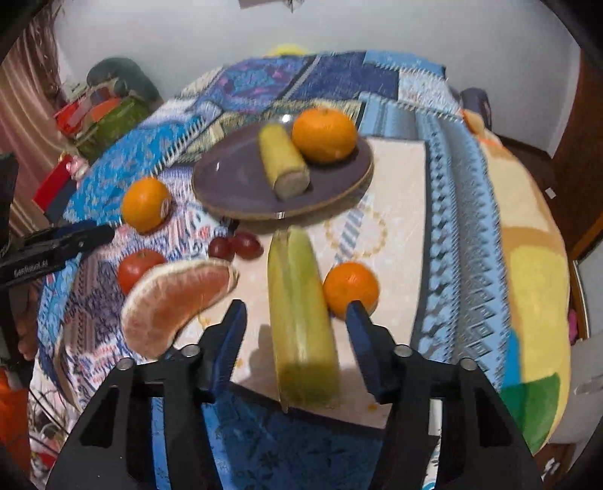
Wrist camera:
Query: Exceeds 2 centimeters in width: the yellow-green stick near (285,162)? Return JSON.
Result: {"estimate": true}
Query: Ranking the pomelo segment near (173,302) and the patterned quilt near (452,181) by distance from the camera, which comes out farther? Return JSON.
Result: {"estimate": "patterned quilt"}
Query: As seen in the photo, which lies farther from the camera: the red fruit near (138,266) or the brown plate near (234,177)? Return JSON.
Result: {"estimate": "brown plate"}
Query: What's the distance between the big loose orange near (145,204) and the pomelo segment near (173,302), in centimeters? Return JSON.
Result: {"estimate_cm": 12.5}
